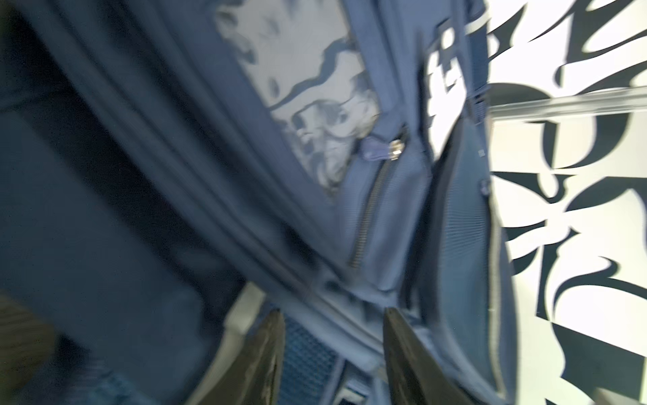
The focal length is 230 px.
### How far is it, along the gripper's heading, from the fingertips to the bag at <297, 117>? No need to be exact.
4 cm

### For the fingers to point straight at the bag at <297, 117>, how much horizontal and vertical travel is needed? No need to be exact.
Left: 1 cm and up: 7 cm

